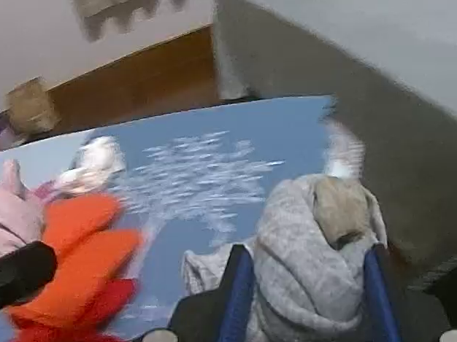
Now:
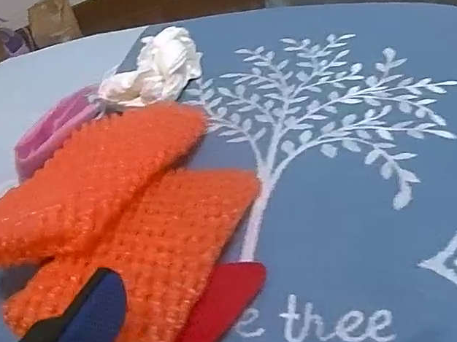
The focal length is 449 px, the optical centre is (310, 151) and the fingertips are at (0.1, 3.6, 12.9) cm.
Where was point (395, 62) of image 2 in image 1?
[246, 150]
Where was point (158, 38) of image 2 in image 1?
[92, 145]
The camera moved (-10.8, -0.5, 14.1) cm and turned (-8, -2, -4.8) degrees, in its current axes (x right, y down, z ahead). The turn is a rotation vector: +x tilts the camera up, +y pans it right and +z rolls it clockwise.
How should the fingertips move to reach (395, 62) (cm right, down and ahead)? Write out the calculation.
Match in image 1: (246, 150)
Lens distortion: small
Corrected for the turn = (246, 150) rotated by (8, 2, 4.8) degrees = (264, 82)
Shift in x = 264 - 395 = -131 px
Pixels from centre = 264 - 310 = -46 px
Depth = (focal length * move right - pixels from centre * move ahead) / shift = (449 * (-10.8) - (-46) * 14.1) / (-131) = (-4849.2 - (-648.6)) / (-131) = -4200.6 / (-131) = 32.1 cm
Right of the camera: about 6.3 cm
Down from the camera: about -6.6 cm
Offset = (right, down, depth) - fingertips = (6.3, -6.6, 32.1) - (0.1, 3.6, 12.9) = (6.2, -10.2, 19.2) cm
Between the fingers? no
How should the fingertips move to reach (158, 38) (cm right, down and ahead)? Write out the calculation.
Match in image 1: (92, 145)
Lens distortion: too large to triangulate
Depth by eye: about 31.0 cm
Right of the camera: about -11.2 cm
Down from the camera: about -8.4 cm
Offset = (right, down, depth) - fingertips = (-11.2, -8.4, 31.0) - (0.1, 3.6, 12.9) = (-11.3, -12.0, 18.1) cm
Between the fingers? no
